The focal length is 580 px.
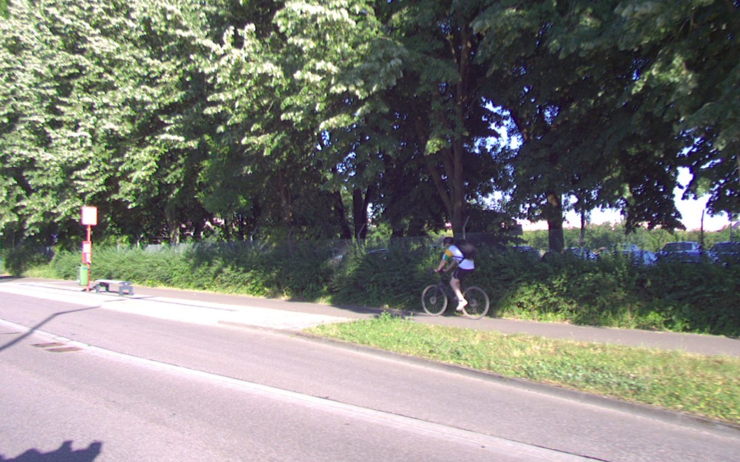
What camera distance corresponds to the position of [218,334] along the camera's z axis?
36.9 ft

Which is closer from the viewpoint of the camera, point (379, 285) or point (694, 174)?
point (694, 174)

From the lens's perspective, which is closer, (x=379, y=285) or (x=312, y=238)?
(x=379, y=285)

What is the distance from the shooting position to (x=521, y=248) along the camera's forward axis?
557 inches

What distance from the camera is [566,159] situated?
41.6 feet

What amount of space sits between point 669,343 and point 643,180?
7722mm

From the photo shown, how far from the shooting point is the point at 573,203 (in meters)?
13.1

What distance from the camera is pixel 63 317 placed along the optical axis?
47.2ft

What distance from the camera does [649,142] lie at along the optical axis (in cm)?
1233

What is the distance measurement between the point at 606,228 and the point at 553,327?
3.64 m

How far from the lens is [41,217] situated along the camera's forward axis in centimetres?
2897

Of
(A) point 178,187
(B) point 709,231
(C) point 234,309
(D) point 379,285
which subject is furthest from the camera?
(A) point 178,187

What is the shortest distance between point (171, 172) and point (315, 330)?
804 inches

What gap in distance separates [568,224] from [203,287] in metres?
13.4

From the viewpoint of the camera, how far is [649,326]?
1070 centimetres

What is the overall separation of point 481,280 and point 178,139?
11.0 metres

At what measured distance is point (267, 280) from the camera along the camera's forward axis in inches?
730

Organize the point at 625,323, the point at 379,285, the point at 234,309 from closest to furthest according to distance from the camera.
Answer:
the point at 625,323, the point at 234,309, the point at 379,285

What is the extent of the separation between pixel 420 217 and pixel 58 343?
10484 millimetres

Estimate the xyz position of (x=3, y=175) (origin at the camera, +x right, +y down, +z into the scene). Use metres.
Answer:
(-19.41, -2.82, 31.07)

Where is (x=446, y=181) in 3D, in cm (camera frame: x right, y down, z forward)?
(261, -164, 1950)

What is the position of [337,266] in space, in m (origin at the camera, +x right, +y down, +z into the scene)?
(-1.02, 1.10, 18.32)

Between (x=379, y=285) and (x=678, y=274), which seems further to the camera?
(x=379, y=285)
